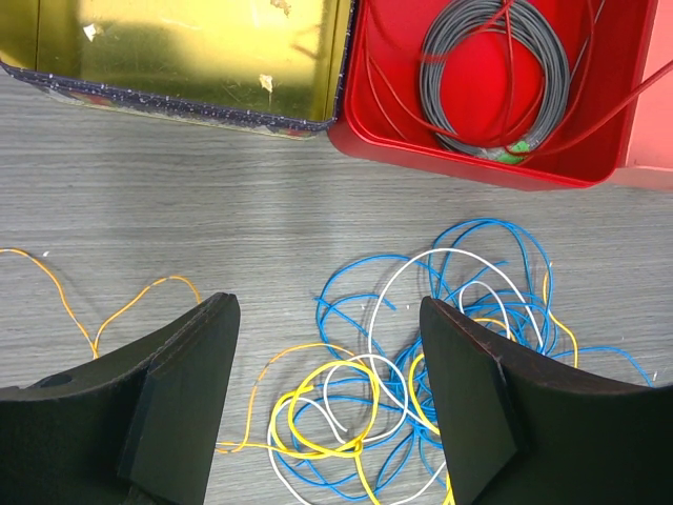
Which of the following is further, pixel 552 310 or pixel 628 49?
pixel 552 310

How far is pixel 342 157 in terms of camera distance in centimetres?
28.1

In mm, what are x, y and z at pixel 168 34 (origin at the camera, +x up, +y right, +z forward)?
(132, -101, 244)

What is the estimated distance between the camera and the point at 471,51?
292mm

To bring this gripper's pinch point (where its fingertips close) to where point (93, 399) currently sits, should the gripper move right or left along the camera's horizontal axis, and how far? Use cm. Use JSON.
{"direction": "left", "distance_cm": 3.2}

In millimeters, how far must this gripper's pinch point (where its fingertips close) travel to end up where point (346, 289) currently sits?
142

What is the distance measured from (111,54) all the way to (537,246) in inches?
12.52

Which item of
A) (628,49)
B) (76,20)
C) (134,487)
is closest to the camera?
(134,487)

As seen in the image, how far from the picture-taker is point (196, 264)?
10.46 inches

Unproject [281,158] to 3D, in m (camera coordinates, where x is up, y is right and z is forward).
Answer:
(0.063, -0.037, 0.271)

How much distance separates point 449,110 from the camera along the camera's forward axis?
0.293 metres

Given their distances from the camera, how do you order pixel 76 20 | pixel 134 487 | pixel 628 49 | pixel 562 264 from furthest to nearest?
1. pixel 562 264
2. pixel 628 49
3. pixel 76 20
4. pixel 134 487

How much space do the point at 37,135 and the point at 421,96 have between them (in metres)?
0.239

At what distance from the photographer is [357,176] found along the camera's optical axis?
28.4 cm

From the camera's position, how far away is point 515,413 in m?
0.072

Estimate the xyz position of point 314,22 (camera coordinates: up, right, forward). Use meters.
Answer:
(0.148, -0.014, 0.261)

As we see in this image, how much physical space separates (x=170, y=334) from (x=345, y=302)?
0.647 feet

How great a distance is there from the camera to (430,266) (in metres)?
0.303

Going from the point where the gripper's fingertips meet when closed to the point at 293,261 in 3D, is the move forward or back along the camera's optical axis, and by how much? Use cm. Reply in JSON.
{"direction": "forward", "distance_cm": 13.1}

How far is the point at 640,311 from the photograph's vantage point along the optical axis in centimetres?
35.4

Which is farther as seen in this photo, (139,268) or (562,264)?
(562,264)

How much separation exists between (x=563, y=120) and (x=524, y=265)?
0.369ft

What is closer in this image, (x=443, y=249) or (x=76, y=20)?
(x=76, y=20)

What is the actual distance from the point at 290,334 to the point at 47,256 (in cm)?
15.7

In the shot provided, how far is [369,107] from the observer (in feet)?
0.913

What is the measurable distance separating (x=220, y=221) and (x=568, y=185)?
0.225 metres

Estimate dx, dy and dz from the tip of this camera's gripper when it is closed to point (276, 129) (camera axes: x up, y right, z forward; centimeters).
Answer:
(9.1, -3.3, 9.2)
